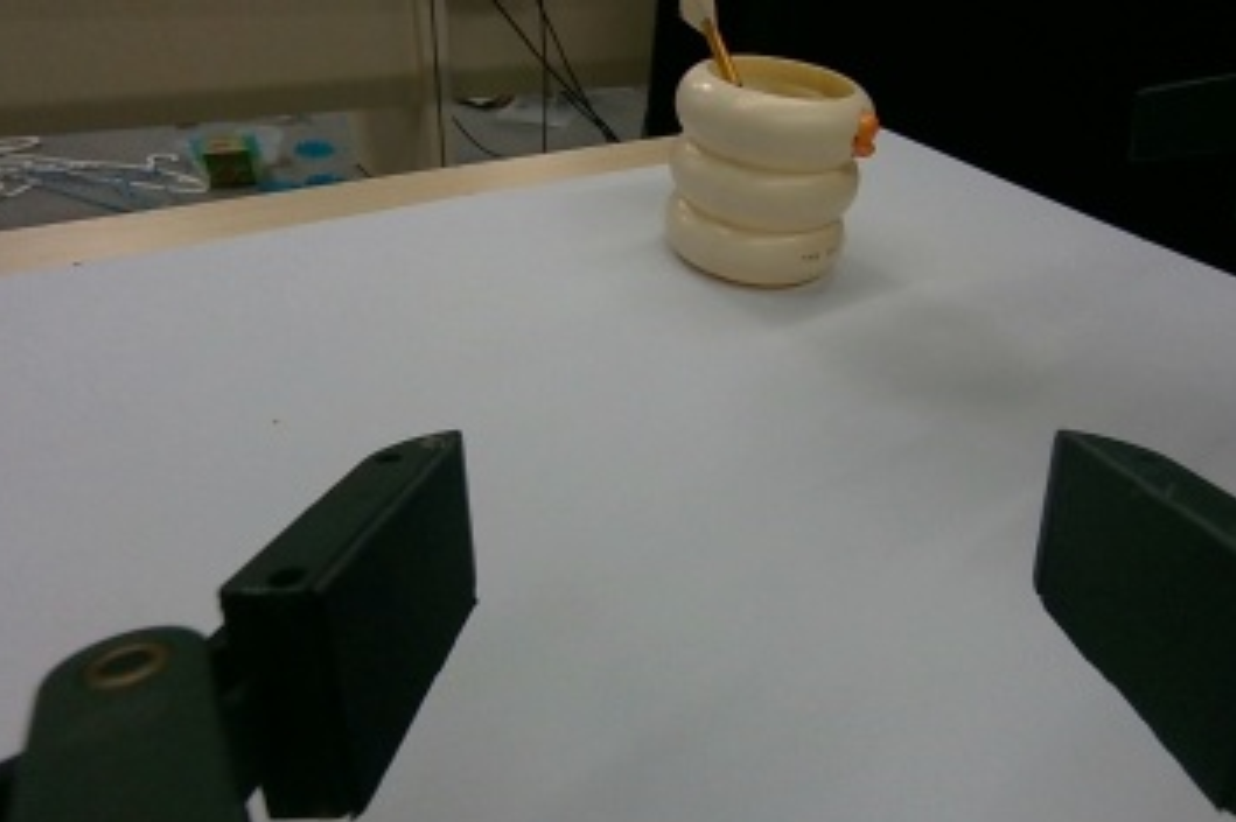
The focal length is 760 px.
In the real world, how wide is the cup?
3.9 in
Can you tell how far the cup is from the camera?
14.2 in
